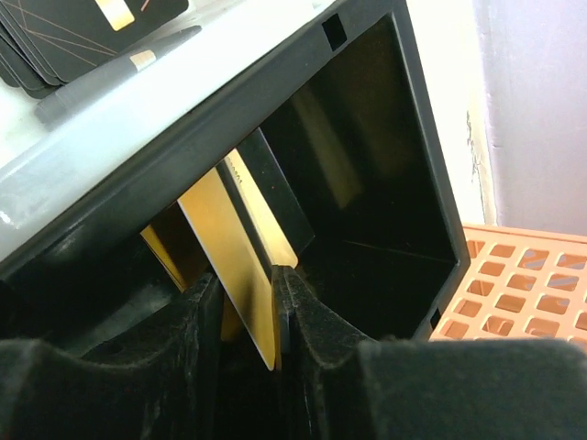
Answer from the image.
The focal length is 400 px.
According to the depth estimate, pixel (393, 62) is five inches from the camera.
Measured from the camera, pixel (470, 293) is eleven inches away.
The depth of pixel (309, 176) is seven inches.
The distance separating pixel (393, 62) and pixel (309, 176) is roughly three inches.
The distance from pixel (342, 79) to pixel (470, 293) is eight inches.
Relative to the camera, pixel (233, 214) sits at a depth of six inches.
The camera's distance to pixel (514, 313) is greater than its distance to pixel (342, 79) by four inches.
